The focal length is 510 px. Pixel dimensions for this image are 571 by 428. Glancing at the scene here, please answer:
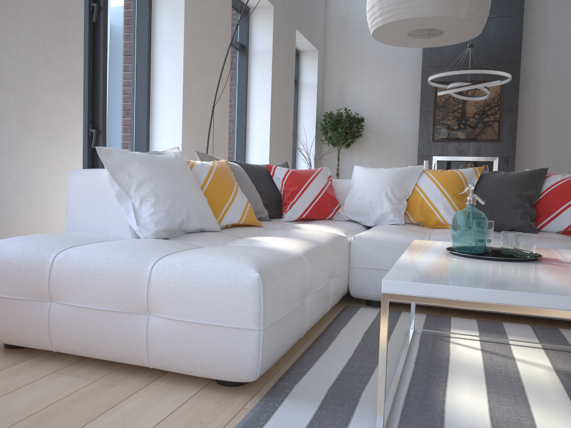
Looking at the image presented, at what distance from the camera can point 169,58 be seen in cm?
464

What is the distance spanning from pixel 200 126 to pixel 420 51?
5.31 m

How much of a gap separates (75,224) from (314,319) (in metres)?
1.22

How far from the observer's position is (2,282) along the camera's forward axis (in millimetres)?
1888

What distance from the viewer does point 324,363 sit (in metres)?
1.93

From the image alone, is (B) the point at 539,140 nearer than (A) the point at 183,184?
No

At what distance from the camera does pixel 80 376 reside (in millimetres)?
1761

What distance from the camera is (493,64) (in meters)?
8.12

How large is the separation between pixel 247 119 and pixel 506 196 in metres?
4.34

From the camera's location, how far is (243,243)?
7.15 ft

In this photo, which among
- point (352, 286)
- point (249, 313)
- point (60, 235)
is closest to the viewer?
point (249, 313)

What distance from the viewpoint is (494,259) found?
1.76m

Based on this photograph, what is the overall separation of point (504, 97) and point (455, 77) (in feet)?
2.72

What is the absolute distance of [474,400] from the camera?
1.64 metres

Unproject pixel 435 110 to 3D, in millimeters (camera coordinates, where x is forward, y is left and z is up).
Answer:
(8417, -2475, 1707)

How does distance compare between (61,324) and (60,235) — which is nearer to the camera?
(61,324)

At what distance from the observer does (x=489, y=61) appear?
26.7 ft

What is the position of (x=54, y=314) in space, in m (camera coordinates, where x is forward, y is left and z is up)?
(1.83, 0.83, -0.36)

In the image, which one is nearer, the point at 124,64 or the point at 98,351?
the point at 98,351

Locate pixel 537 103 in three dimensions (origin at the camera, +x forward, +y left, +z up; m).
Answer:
(8.24, -4.07, 1.79)

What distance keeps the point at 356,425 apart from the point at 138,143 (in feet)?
12.6

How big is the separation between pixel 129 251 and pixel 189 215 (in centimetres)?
57

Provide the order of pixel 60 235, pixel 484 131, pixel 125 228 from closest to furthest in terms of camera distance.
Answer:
pixel 60 235 < pixel 125 228 < pixel 484 131
